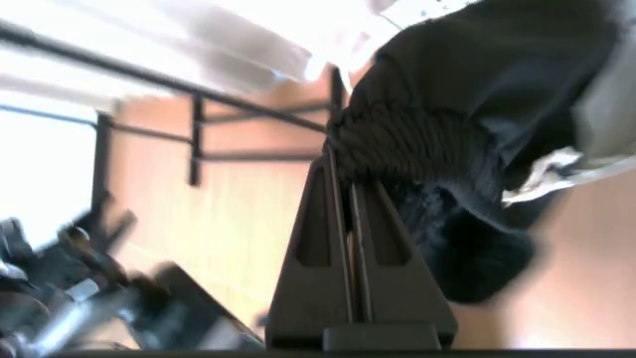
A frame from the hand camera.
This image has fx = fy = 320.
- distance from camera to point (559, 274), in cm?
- 67.5 centimetres
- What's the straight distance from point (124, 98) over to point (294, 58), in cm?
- 150.4 centimetres
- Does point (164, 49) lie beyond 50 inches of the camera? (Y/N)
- N
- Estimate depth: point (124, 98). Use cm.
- 200.2 centimetres
